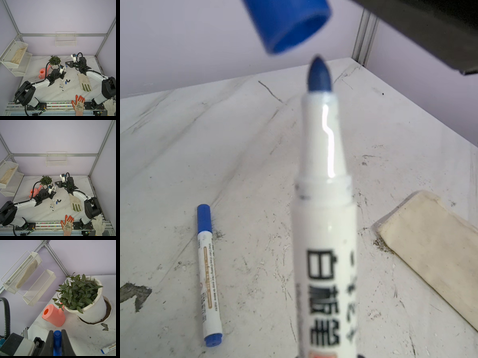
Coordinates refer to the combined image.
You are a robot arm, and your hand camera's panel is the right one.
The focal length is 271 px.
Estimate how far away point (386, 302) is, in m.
0.284
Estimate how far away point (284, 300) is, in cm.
25.9
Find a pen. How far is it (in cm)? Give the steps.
Position in the image: (325, 240)
Edge pixels: (293, 260), (356, 259)
Size in pixels = √((356 − 293)² + (260 − 259)²) = 63 px
True size ≈ 1.2 cm
Distance from the camera = focal length × true size / size in pixels = 271 × 1.2 / 63 = 5.2 cm
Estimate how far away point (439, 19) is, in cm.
6.4
